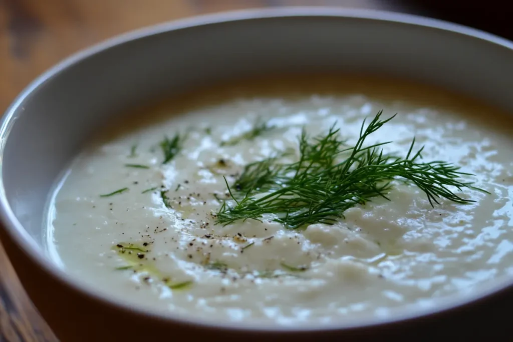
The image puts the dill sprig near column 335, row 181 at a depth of 23.6 centimeters.
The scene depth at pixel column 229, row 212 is 23.4 centimeters.
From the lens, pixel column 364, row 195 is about 23.4 centimeters away.
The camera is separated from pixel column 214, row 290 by 20.9 centimeters.
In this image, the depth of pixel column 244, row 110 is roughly 29.1 centimeters.
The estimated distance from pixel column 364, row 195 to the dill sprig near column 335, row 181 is 0.9 centimeters.
